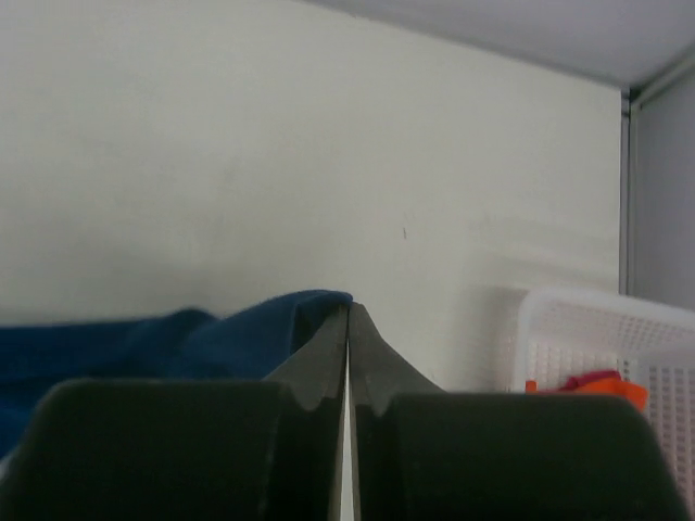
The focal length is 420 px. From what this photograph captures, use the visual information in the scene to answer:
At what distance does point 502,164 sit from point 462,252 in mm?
139

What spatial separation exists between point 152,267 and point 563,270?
49.3 cm

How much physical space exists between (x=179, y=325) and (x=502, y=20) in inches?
22.48

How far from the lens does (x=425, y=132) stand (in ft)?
1.798

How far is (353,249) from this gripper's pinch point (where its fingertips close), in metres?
0.350

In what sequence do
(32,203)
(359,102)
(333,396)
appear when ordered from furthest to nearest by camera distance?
(359,102) → (32,203) → (333,396)

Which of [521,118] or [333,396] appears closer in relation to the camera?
[333,396]

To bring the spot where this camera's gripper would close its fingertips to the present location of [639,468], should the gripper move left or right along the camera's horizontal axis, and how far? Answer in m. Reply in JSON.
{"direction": "right", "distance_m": 0.022}

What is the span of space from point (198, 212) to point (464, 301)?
1.069ft

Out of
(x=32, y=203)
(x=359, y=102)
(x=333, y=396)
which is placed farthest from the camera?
(x=359, y=102)

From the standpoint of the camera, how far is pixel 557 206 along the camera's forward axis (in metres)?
0.559

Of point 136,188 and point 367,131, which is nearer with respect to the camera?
point 136,188

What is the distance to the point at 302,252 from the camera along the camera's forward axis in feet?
1.594

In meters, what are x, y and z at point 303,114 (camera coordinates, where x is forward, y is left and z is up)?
(0.524, 0.056, 0.188)

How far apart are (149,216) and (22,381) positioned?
7.88 inches

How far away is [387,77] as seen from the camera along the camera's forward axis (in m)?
0.557

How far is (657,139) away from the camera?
0.608 meters

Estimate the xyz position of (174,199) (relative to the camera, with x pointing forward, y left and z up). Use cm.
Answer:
(47.3, 19.6, 7.5)

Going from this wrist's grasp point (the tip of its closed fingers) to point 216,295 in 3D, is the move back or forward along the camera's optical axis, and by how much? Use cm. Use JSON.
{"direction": "forward", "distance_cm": 31.0}

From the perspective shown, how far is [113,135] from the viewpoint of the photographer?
1.566 feet

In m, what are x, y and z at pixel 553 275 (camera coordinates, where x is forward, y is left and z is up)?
(0.536, -0.260, -0.011)

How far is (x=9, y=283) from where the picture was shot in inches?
16.81

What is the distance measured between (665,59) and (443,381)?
1.821 ft

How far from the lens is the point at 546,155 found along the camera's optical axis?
57.4cm

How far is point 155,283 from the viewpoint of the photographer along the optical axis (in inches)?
17.75

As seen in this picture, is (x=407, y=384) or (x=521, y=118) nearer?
(x=407, y=384)

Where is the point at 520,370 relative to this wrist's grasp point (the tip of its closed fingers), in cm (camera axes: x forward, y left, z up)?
(24.1, -16.1, -7.9)
